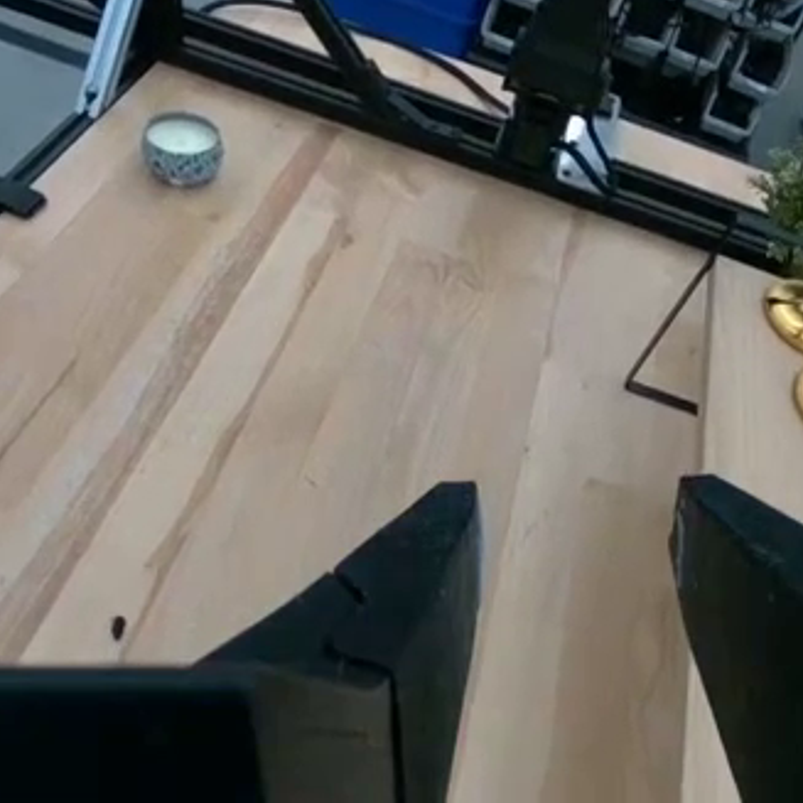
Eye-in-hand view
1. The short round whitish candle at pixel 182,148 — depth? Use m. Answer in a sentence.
The estimated depth of the short round whitish candle at pixel 182,148 from the camera is 0.634m.
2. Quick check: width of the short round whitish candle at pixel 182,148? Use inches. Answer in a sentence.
Width-wise, the short round whitish candle at pixel 182,148 comes in at 2.4in.
